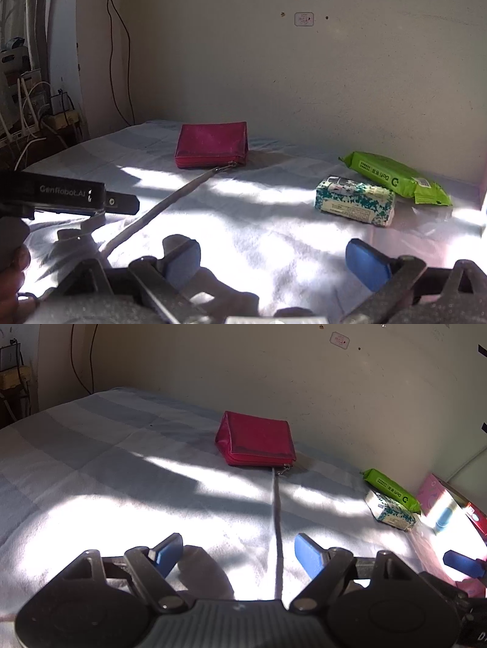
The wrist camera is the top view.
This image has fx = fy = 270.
**Question:** How long is the white-teal tissue pack at (355, 201) at its longest point? A rough figure will do.
**Answer:** about 0.08 meters

